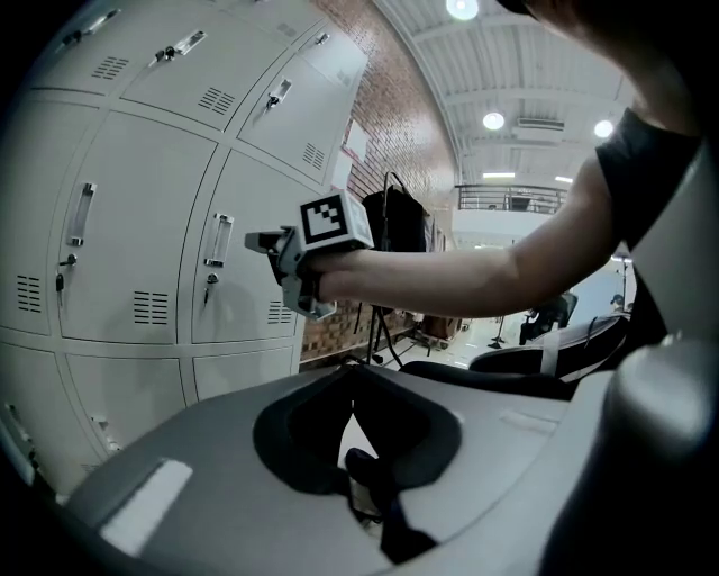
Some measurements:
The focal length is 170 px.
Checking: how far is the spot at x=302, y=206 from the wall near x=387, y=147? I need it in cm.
177.6 centimeters
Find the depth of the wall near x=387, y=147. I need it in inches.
54.2 inches
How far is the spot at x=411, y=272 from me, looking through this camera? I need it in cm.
17.3 centimeters
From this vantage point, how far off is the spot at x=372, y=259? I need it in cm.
18.2 centimeters
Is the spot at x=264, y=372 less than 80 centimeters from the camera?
yes
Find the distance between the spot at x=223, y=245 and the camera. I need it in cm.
28.2 centimeters
